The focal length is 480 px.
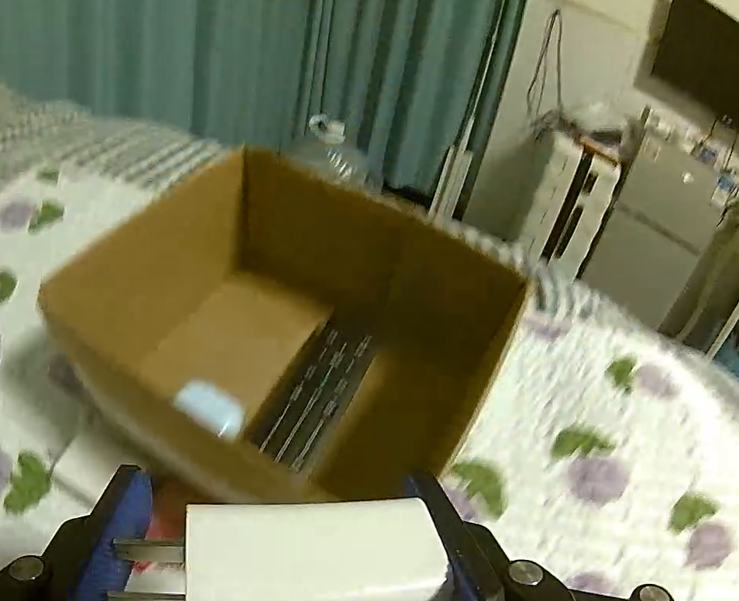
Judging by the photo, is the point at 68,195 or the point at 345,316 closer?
the point at 345,316

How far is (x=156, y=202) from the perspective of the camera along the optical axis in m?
0.263

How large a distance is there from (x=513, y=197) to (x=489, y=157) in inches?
7.81

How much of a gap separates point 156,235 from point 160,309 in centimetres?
6.0

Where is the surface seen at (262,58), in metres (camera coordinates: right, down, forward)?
(-0.394, -1.006, 1.759)

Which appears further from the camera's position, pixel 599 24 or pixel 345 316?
pixel 599 24

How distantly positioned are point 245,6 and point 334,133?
24.93 inches

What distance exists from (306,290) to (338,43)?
6.600 feet

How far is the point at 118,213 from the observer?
0.406 meters

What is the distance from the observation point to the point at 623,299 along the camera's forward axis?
1.636 m

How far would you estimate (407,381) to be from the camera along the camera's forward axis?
0.341 meters

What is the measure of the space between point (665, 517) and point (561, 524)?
0.294ft

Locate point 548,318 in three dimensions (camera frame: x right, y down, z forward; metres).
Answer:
(0.168, 0.013, 0.424)

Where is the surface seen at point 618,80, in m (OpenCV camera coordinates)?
(1.040, -0.891, 1.597)

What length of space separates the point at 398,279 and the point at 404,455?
0.389 ft

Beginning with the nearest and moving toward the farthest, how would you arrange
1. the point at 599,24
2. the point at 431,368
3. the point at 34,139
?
the point at 431,368 → the point at 34,139 → the point at 599,24

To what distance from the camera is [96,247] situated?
232 mm

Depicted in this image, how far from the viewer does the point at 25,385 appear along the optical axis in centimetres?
26.7

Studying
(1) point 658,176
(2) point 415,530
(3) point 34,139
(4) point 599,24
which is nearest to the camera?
(2) point 415,530

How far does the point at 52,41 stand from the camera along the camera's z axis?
0.894m

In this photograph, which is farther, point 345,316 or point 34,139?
point 34,139

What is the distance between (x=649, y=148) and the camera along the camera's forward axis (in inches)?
53.43

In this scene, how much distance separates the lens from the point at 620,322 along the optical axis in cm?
44.2
